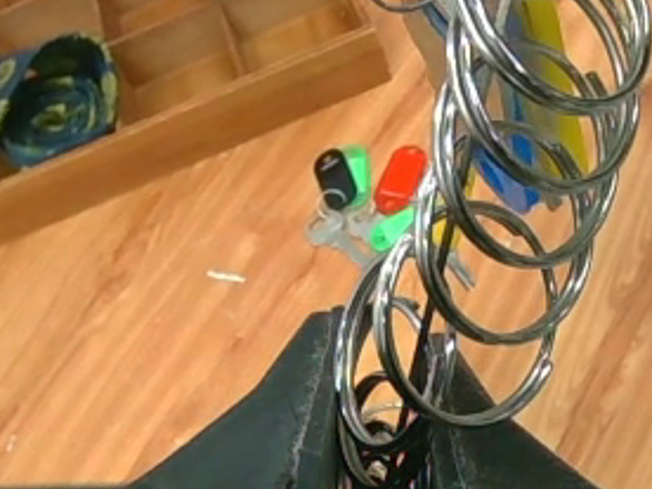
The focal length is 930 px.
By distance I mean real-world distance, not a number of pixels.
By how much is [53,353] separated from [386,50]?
293 mm

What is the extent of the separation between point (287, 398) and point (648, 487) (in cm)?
37.4

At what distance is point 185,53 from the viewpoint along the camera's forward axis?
661mm

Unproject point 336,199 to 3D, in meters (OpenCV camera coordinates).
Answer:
(0.007, -0.028, 0.569)

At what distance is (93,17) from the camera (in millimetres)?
690

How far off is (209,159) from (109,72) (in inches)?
3.32

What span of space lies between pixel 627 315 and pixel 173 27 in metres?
0.362

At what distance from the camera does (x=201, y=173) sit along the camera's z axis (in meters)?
0.619

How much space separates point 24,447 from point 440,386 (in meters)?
0.480

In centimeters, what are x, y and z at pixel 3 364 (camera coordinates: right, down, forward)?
(-19.8, 7.4, 58.0)

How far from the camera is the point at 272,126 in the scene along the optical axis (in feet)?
2.024

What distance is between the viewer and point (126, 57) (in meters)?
0.651

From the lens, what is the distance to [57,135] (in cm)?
61.6

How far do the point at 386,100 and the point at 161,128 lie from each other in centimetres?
14.6

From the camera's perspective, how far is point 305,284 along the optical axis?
54.9 cm

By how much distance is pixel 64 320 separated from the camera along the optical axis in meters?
0.585

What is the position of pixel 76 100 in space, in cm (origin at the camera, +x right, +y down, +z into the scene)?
(-16.6, -9.7, 62.7)

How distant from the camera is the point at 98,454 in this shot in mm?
528
